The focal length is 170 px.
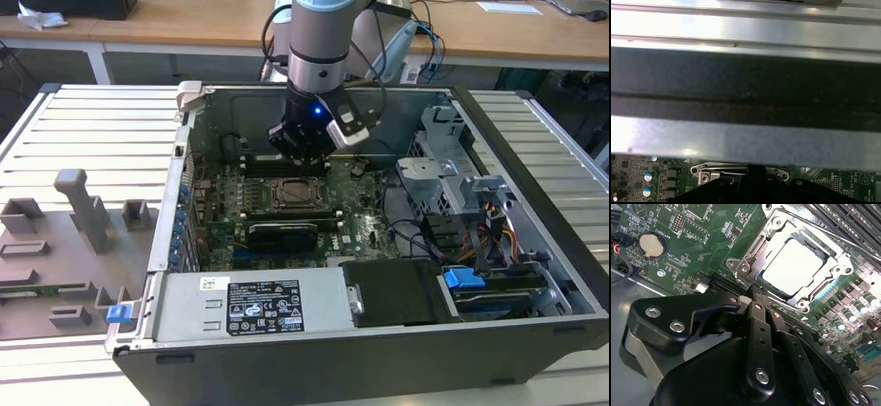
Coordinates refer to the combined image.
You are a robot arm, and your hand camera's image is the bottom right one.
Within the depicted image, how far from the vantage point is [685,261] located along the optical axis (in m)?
0.156

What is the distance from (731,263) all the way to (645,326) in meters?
0.105

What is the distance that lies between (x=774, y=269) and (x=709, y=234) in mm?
63

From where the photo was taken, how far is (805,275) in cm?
15.2

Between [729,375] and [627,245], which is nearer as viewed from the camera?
[729,375]

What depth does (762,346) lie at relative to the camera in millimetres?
79

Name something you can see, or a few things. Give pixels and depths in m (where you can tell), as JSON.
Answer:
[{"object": "coin battery", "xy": [652, 245], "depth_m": 0.142}, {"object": "pale cpu", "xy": [796, 263], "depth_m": 0.145}, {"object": "silvery cpu cover", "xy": [754, 254], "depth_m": 0.144}, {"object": "thin wire locking lever", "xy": [830, 233]}]

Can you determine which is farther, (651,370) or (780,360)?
(780,360)

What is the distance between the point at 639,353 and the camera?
7.0 centimetres

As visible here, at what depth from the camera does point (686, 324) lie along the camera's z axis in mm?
74

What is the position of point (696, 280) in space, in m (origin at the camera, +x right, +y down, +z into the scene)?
(-0.048, -0.024, 0.166)

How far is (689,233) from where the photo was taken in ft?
0.464

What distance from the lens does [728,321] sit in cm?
10.9

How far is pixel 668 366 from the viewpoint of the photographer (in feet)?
0.211

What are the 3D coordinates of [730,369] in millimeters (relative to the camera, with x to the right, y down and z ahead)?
(-6, 26, 68)

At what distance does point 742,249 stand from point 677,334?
0.341 ft

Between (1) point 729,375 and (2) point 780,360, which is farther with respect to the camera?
(2) point 780,360

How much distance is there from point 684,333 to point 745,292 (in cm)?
10.7
